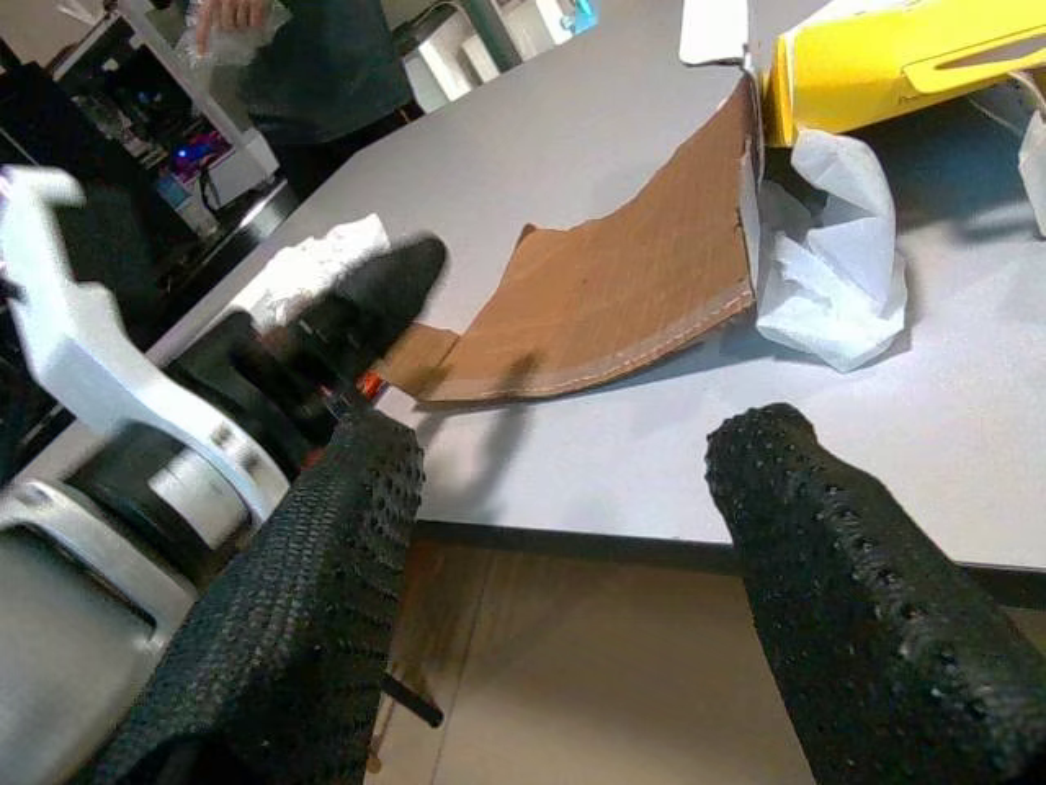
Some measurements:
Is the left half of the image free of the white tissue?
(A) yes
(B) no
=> (A) yes
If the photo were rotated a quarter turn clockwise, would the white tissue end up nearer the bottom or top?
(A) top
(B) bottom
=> (B) bottom
